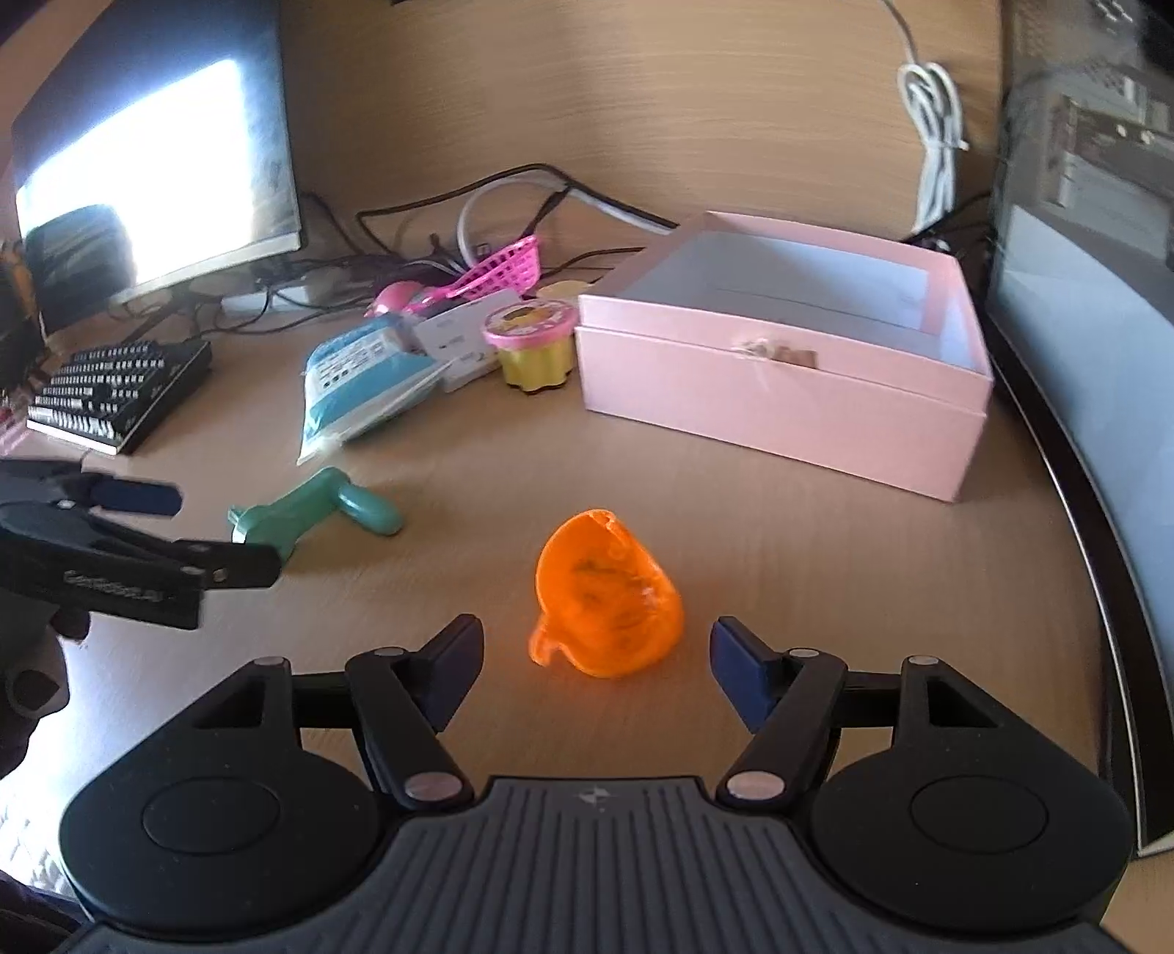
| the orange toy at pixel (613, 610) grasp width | 2 inches. |
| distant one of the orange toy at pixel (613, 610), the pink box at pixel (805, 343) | The pink box. |
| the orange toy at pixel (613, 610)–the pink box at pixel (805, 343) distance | 5 inches. |
